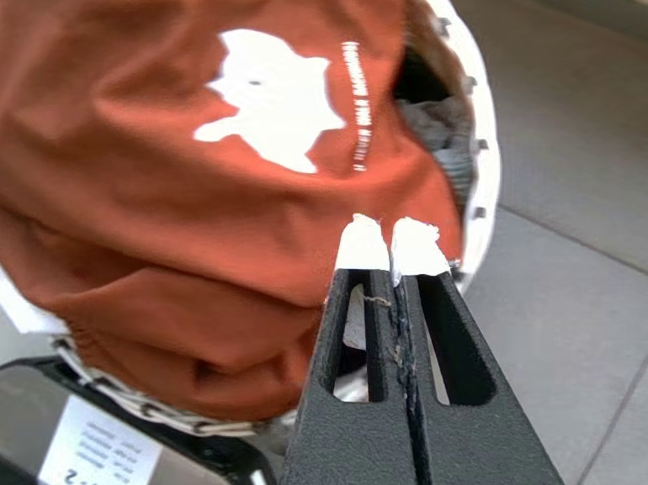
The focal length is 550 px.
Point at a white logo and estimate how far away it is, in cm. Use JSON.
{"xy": [273, 81], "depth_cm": 28.1}
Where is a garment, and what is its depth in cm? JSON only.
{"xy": [149, 87], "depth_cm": 25.7}
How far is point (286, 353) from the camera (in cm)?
30.0
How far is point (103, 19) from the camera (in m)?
0.249
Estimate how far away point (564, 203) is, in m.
0.645
